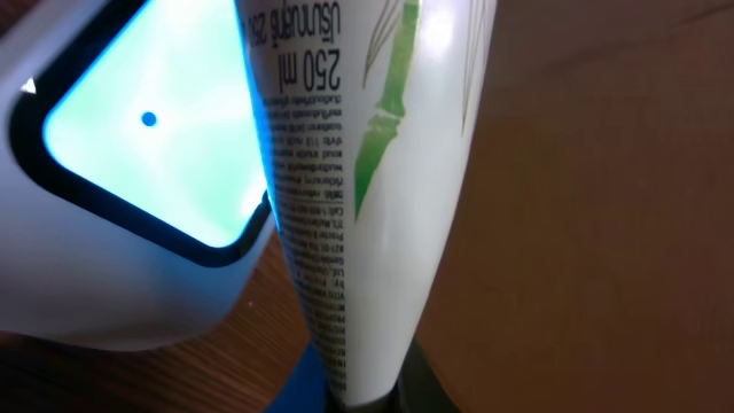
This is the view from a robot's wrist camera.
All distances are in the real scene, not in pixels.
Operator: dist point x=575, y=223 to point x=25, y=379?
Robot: 29.7 cm
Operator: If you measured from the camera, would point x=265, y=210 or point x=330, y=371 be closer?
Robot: point x=330, y=371
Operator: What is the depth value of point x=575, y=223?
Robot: 26.0 cm
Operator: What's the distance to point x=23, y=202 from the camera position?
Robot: 8.7 cm
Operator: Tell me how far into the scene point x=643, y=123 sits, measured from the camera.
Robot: 20.5 cm
